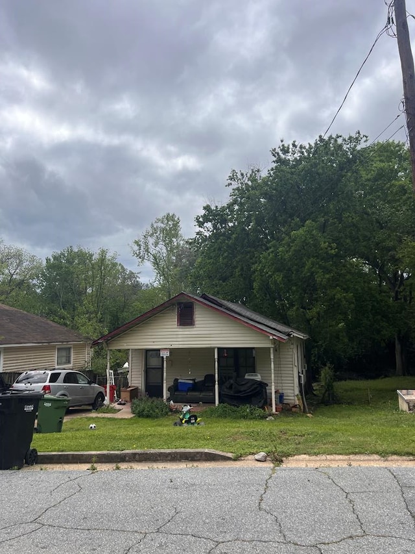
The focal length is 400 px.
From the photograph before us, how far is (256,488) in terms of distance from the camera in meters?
5.16

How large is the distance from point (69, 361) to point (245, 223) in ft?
42.7

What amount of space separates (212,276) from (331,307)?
798cm

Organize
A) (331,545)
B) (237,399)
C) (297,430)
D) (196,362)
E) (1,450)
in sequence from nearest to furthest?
1. (331,545)
2. (1,450)
3. (297,430)
4. (237,399)
5. (196,362)

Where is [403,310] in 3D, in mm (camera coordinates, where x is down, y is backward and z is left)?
(1964, -23250, -11387)

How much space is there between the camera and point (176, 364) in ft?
56.5

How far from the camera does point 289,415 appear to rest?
44.4ft

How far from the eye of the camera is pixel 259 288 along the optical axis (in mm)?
20266

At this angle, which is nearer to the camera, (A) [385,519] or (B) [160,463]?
(A) [385,519]

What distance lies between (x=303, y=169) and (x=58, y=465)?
17245mm

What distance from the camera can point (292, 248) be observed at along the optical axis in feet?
58.3

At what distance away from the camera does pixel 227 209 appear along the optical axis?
23109 mm

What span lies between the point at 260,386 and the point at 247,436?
5.61m

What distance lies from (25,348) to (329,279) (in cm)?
1492

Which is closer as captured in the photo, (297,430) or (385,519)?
(385,519)

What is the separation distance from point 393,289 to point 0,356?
23.3m

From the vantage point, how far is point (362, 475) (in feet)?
18.2

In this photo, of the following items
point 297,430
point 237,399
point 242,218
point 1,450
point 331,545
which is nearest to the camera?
point 331,545

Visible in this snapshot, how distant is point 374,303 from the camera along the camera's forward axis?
20.7 meters

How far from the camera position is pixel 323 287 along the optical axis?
17812 mm

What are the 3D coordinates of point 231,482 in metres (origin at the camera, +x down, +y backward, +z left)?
(2.80, -5.45, -0.32)

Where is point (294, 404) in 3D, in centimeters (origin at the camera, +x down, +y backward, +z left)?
(474, -1490, -326)

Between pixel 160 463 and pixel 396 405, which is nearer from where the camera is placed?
pixel 160 463
